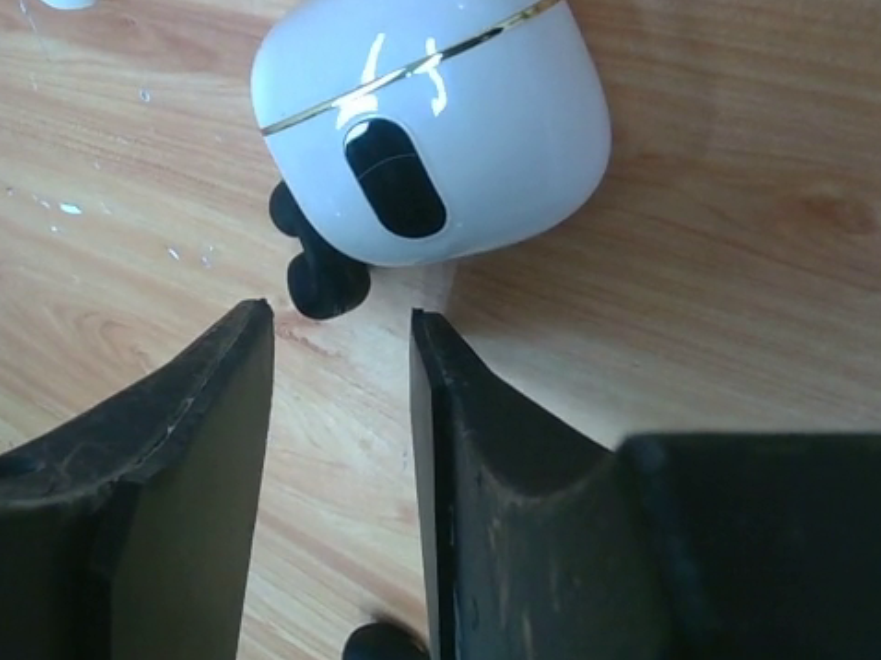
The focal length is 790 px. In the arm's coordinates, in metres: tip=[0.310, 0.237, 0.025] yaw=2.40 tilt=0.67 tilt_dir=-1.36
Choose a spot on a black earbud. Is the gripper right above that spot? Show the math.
Black earbud: pixel (327, 277)
Where the gripper would land: (355, 308)
Gap right in the image ≈ -0.003 m
Gap up in the image ≈ 0.008 m
Image right, in the arm's axes = (cos(yaw), sin(yaw)) = (cos(2.40), sin(2.40)) = (-0.737, 0.675)
Image up, in the arm's axes = (-sin(yaw), cos(yaw)) = (-0.675, -0.737)
Move = gap right * image right + gap up * image up = -0.003 * (-0.737, 0.675) + 0.008 * (-0.675, -0.737) = (-0.003, -0.008) m
Target = tip + move = (0.310, 0.237) + (-0.003, -0.008) = (0.307, 0.229) m
Length of the move = sqrt((-0.003)^2 + (-0.008)^2) = 0.009 m
Lined up (within 0.02 m)? 0.009 < 0.02, so yes
